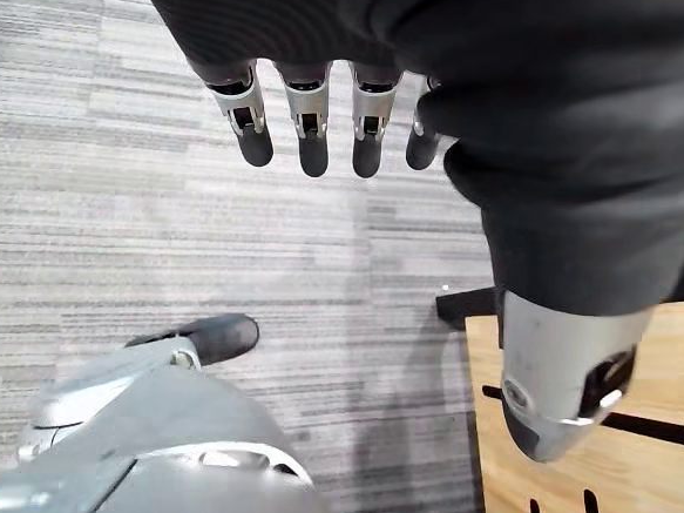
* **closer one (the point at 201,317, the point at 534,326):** The point at 534,326
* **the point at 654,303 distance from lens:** 0.066m
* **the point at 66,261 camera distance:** 0.523m
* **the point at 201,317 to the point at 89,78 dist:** 0.435m
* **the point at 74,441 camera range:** 0.138m
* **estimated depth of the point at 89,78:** 0.587m
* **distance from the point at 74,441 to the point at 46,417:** 0.180m
